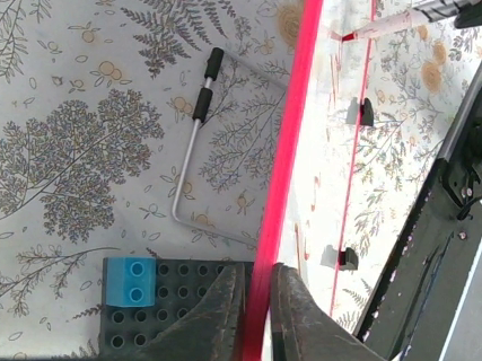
Exercise: find the lateral displacement from the fingertips to the marker. I need it in inches.
3.6 in right.
What about the blue block, within 10 in of the jaw tips? (yes/no)
Yes.
The marker: still ahead of the fingertips after they advance 4.6 in in the direction they face? (yes/no)
Yes.
